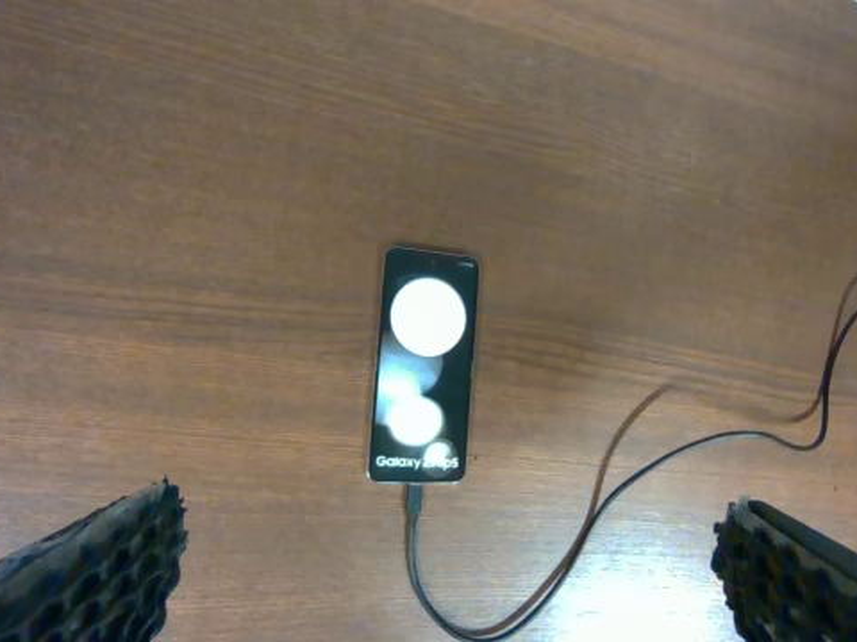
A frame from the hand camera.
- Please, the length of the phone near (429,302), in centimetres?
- approximately 16.6 cm
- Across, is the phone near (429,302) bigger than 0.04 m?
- yes
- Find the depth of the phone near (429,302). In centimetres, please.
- approximately 41.9 cm
